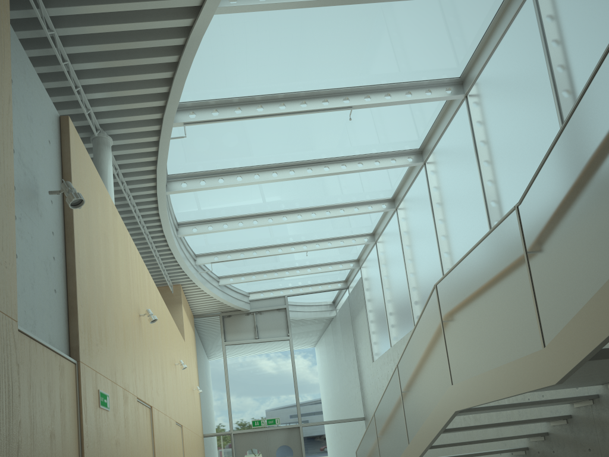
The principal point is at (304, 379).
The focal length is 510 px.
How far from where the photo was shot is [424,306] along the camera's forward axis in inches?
207

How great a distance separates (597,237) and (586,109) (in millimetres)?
689

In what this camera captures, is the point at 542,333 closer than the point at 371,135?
Yes

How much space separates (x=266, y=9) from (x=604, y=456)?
564cm

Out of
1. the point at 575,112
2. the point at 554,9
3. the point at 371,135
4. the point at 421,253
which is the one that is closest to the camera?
the point at 575,112

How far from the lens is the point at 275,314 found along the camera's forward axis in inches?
599

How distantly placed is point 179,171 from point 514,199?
511 cm

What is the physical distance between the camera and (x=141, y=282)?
674cm

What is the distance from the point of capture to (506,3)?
592 centimetres

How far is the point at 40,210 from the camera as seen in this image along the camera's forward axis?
350 centimetres

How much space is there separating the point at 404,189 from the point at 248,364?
691 cm

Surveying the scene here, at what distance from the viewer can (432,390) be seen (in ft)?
17.4

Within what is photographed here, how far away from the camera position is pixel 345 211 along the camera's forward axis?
10.4 meters

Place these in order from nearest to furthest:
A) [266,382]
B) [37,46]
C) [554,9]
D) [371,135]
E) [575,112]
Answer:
[575,112]
[37,46]
[554,9]
[371,135]
[266,382]

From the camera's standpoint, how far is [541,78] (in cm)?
550

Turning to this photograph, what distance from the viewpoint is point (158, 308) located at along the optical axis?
8.06 meters

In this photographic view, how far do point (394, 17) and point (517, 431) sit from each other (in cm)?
522

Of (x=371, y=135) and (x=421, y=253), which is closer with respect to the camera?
(x=371, y=135)

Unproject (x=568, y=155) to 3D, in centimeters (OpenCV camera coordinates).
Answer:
(151, -128, 288)

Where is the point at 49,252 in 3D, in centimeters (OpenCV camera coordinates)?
(-182, -91, 360)

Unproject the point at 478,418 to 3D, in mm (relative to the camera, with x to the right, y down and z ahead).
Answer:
(2641, 580, 7670)

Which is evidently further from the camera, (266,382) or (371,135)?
(266,382)

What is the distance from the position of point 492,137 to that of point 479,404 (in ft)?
13.9
